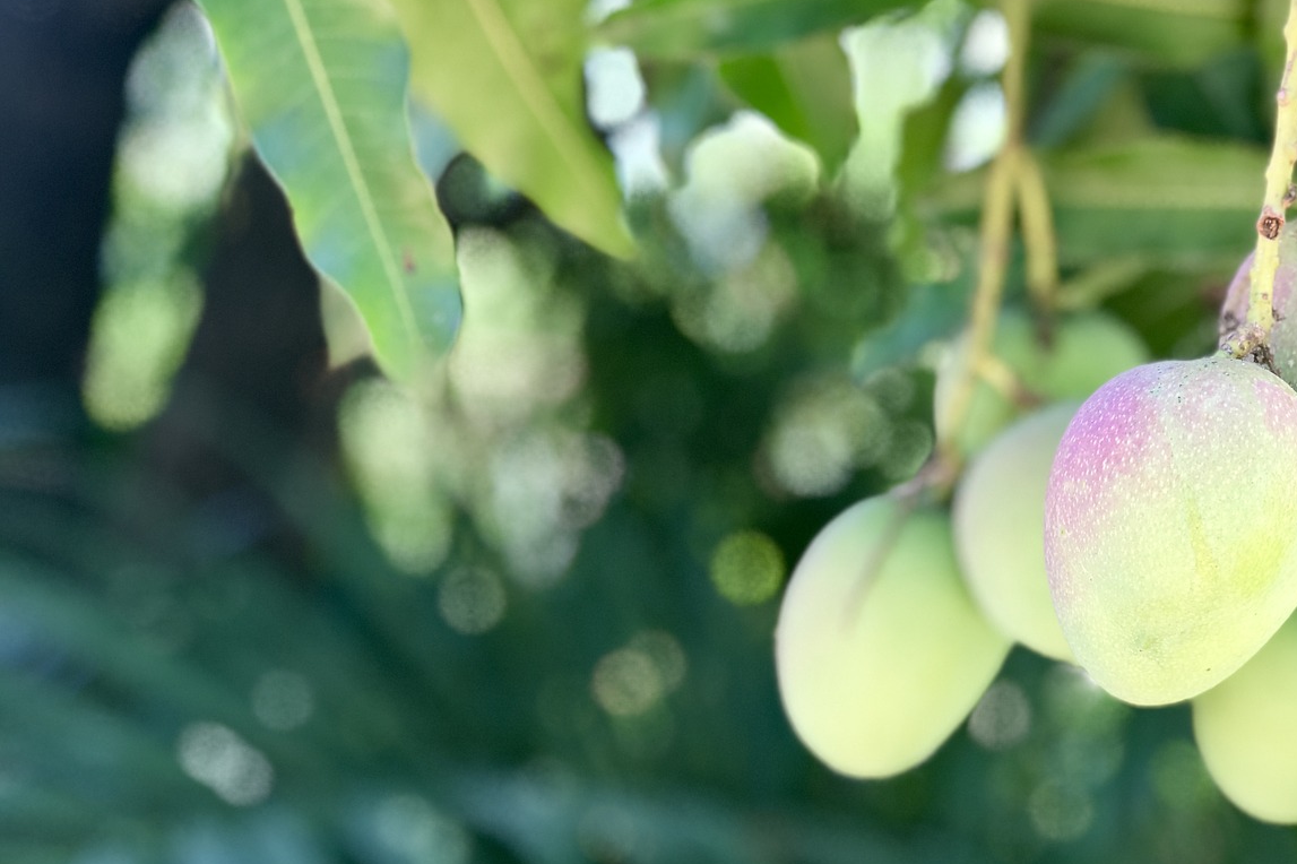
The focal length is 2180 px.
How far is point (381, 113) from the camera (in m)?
0.644
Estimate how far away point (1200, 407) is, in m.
0.535
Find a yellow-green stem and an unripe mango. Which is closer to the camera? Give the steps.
Yellow-green stem: at (995, 212), depth ≈ 73.5 cm
Unripe mango: at (1184, 523), depth ≈ 53.1 cm
Compare the depths: 53.1 < 73.5
Closer to the camera: unripe mango
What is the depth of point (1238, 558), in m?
0.529
